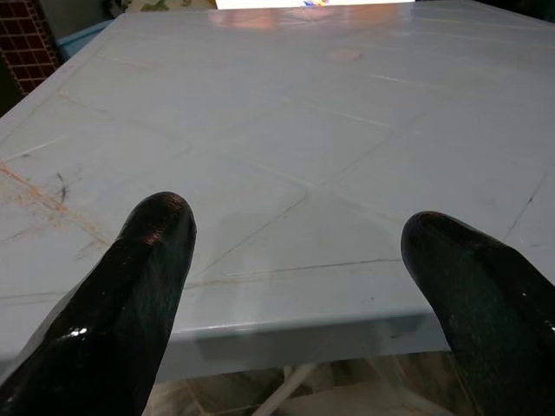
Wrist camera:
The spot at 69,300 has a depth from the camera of 61 millimetres.
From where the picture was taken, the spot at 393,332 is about 173 millimetres away.
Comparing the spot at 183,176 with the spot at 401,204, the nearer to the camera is the spot at 401,204.
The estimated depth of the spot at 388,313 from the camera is 170 millimetres.
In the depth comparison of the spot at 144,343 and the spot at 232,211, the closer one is the spot at 144,343.
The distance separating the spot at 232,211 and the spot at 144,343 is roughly 166 millimetres.
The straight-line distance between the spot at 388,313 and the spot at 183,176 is 176 millimetres.
